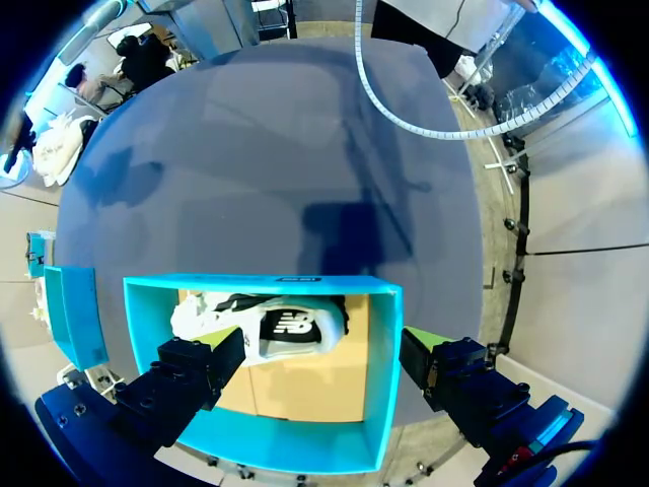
Query: How much deeper does the point at (482,330) sit in the image than the point at (340,291)?
[A] 86.0 cm
[B] 39.1 cm
Result: A
Query: how far away is the point at (482,182) from the point at (390,83)
[A] 120.1 cm
[B] 56.3 cm
[C] 26.4 cm
Result: A
Query: How far off is the point at (390,83) from whoever took this picture?
[A] 60.8 cm
[B] 36.4 cm
Result: B
Query: How far off is the point at (166,164) from the point at (340,291)?
[A] 5.2 cm
[B] 47.0 cm
[C] 22.5 cm
[D] 10.8 cm
Result: B
Query: The point at (216,269) is how far from the camera?
[A] 34.8 cm
[B] 62.3 cm
[C] 111.3 cm
Result: A
Query: Identify whichever of the point at (482,182) and the point at (166,164) lies farther from the camera.
[A] the point at (482,182)
[B] the point at (166,164)
Result: A
Query: Estimate depth: the point at (398,296).
[A] 62.2 cm
[B] 35.1 cm
[C] 110.2 cm
[D] 19.8 cm
Result: D
